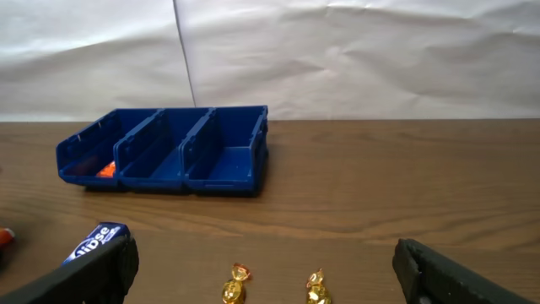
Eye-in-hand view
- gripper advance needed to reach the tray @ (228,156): 356mm
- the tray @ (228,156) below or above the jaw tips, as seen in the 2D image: above
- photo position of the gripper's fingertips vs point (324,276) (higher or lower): higher
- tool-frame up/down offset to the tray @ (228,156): down by 162mm
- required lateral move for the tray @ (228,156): left
